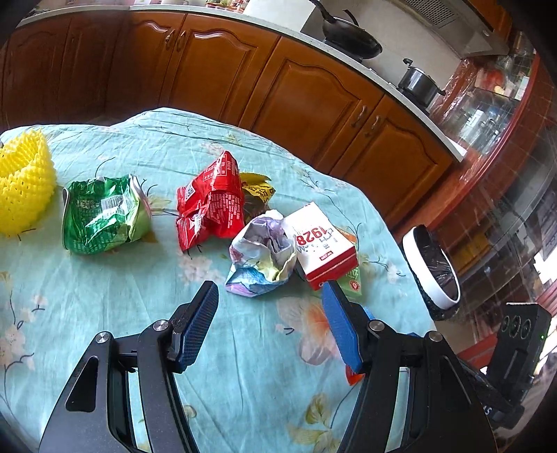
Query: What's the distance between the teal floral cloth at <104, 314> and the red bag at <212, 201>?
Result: approx. 12.6 cm
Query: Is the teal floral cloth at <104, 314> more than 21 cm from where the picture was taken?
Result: no
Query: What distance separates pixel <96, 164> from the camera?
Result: approx. 19.2 cm
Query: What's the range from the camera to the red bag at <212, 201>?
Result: approx. 17.0 cm
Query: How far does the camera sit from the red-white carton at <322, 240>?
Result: approx. 18.6 cm
